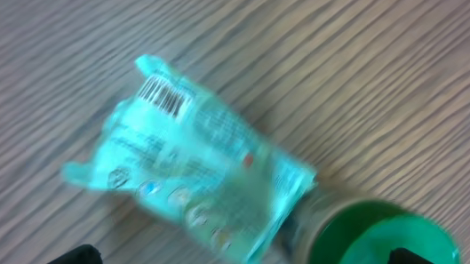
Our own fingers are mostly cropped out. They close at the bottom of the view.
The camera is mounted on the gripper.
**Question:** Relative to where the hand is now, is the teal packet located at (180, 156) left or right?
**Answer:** Left

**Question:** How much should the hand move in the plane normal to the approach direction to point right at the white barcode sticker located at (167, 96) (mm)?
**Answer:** Left 44 millimetres; up 37 millimetres

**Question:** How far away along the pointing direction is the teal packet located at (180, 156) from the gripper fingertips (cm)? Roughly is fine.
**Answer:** 7 centimetres

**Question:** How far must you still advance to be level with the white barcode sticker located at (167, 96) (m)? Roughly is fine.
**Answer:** 0.08 metres

